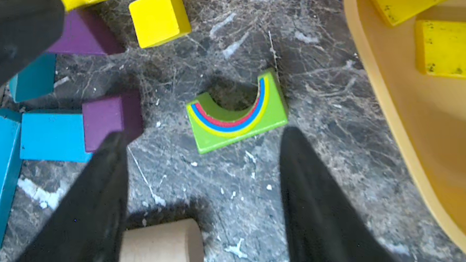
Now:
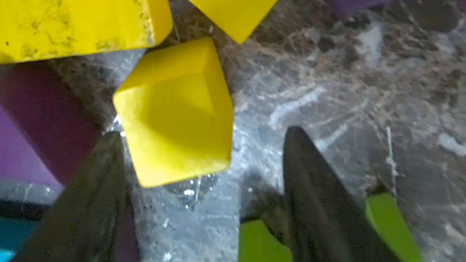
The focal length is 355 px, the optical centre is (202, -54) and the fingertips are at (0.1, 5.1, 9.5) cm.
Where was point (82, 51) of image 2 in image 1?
out of view
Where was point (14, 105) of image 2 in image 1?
[86, 20]
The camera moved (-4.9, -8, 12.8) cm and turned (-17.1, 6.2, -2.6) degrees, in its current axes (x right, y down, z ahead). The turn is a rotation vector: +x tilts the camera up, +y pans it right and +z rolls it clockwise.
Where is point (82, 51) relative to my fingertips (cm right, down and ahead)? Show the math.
In image 1: out of view, so can't triangulate
Estimated depth ≈ 11.6 cm
Right of the camera ≈ -3.9 cm
Down from the camera ≈ 3.2 cm
Offset = (right, down, depth) - fingertips = (-3.9, 3.2, 11.6) - (0.1, 5.1, 9.5) = (-4.0, -1.9, 2.1) cm
If I closed now, would that point be between the fingertips? no
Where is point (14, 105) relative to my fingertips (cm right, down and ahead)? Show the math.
In image 1: (86, 20)
Lens distortion: small
Without the rotation = (86, 20) rotated by (17.1, -6.2, 2.6) degrees = (43, -93)
Disparity in y = -93 - 105 = -198 px
Pixels from centre = -93 - (-54) = -39 px
Depth = (focal length × move down - pixels from centre × move ahead) / disparity = (355 × (-8) - (-39) × 12.8) / (-198) = (-2840 - (-499.2)) / (-198) = -2340.8 / (-198) = 11.8 cm
Right of the camera ≈ -6.2 cm
Down from the camera ≈ 5.0 cm
Offset = (right, down, depth) - fingertips = (-6.2, 5.0, 11.8) - (0.1, 5.1, 9.5) = (-6.3, -0.1, 2.3) cm
If I closed now, would that point be between the fingertips? no
